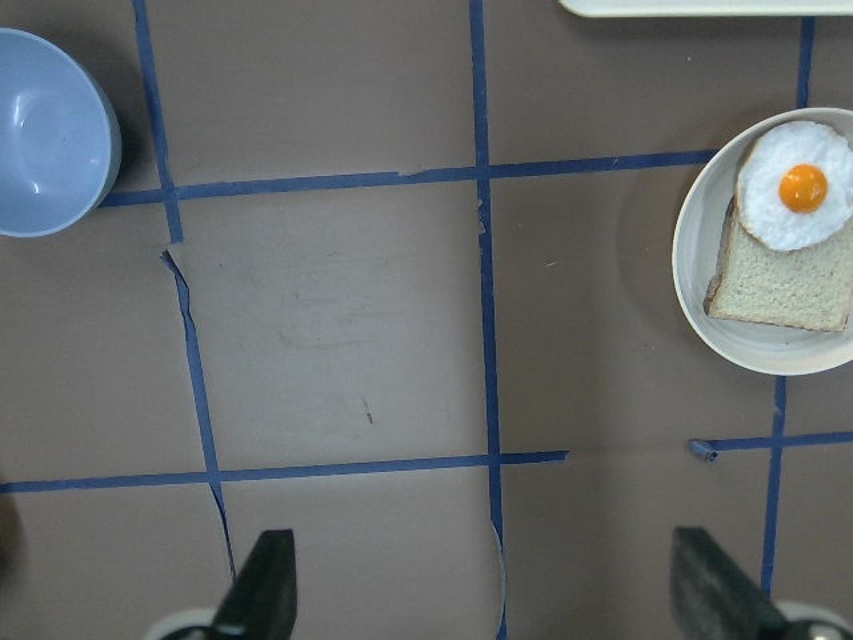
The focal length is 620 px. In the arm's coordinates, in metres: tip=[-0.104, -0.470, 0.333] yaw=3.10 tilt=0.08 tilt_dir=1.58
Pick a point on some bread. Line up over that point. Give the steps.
Bread: pixel (801, 290)
Going straight down, the gripper lands at: (446, 312)
Offset right in the image ≈ 0.271 m
Offset up in the image ≈ 0.015 m
Image right, in the arm's axes = (cos(yaw), sin(yaw)) = (cos(3.10), sin(3.10)) = (-0.999, 0.042)
Image up, in the arm's axes = (-sin(yaw), cos(yaw)) = (-0.042, -0.999)
Move = offset right × image right + offset up × image up = 0.271 × (-0.999, 0.042) + 0.015 × (-0.042, -0.999) = (-0.271, -0.004) m
New position = tip + move = (-0.104, -0.470) + (-0.271, -0.004) = (-0.375, -0.474) m
Distance to move = √((-0.271)² + (-0.004)²) = 0.271 m
Lined up already (within 0.02 m)? 0.271 ≥ 0.02, so no
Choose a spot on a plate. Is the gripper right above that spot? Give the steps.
Plate: pixel (760, 347)
Going straight down, the gripper lands at: (446, 312)
Offset right in the image ≈ 0.246 m
Offset up in the image ≈ -0.031 m
Image right, in the arm's axes = (cos(yaw), sin(yaw)) = (cos(3.10), sin(3.10)) = (-0.999, 0.042)
Image up, in the arm's axes = (-sin(yaw), cos(yaw)) = (-0.042, -0.999)
Move = offset right × image right + offset up × image up = 0.246 × (-0.999, 0.042) + (-0.031) × (-0.042, -0.999) = (-0.244, 0.041) m
New position = tip + move = (-0.104, -0.470) + (-0.244, 0.041) = (-0.348, -0.429) m
Distance to move = √((-0.244)² + 0.041²) = 0.247 m
Lined up (within 0.02 m)? 0.247 ≥ 0.02, so no
